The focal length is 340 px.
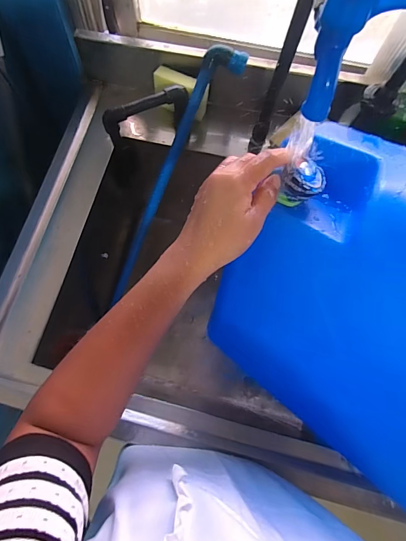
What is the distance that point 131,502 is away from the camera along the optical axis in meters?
0.277

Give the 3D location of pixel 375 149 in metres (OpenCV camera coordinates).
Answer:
(0.167, -0.119, 0.334)

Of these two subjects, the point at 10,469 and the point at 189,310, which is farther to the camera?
the point at 189,310

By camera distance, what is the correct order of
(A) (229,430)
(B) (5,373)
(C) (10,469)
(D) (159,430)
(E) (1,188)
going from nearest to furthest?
(C) (10,469) < (D) (159,430) < (B) (5,373) < (A) (229,430) < (E) (1,188)

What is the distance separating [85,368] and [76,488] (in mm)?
88

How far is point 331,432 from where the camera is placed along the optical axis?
0.438m

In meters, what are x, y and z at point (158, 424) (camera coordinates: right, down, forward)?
(-0.064, 0.212, 0.490)

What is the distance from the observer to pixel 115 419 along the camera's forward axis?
329 mm

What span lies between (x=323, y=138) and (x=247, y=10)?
0.457m

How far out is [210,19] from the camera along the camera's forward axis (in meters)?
0.632

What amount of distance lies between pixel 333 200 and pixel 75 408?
0.310 meters

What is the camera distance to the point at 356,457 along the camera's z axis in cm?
42.7

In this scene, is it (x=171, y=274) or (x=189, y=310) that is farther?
(x=189, y=310)

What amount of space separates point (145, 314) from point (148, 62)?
1.630 ft

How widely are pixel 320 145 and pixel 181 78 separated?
0.358 metres

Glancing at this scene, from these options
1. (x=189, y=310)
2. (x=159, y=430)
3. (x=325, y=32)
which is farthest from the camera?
(x=189, y=310)

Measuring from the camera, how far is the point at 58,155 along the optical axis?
0.601m

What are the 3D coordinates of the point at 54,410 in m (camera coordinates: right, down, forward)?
(-0.129, 0.120, 0.297)

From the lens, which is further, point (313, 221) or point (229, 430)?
point (229, 430)

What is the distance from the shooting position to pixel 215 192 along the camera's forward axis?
299 mm

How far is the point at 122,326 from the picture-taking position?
30.7 cm

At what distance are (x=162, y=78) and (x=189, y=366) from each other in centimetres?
65.4

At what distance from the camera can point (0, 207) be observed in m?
0.734
